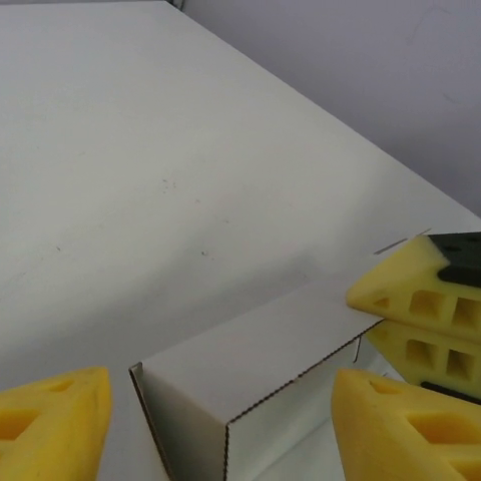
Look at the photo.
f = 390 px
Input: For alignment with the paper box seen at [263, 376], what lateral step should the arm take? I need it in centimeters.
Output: right by 1.1 cm
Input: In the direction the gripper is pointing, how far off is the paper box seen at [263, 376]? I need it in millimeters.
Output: 10 mm
